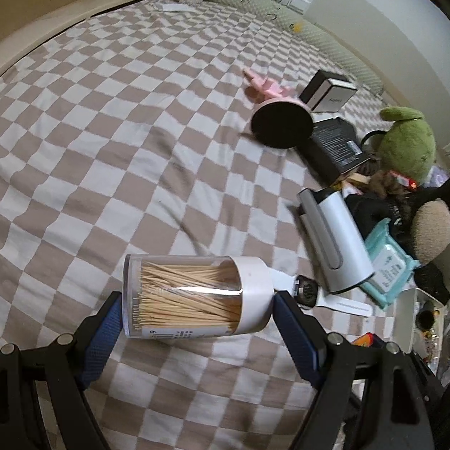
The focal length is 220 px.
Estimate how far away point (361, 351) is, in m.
0.062
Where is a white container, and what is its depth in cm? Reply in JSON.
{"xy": [173, 296], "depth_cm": 11.0}
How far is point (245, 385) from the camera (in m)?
0.193
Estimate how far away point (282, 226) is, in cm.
26.7
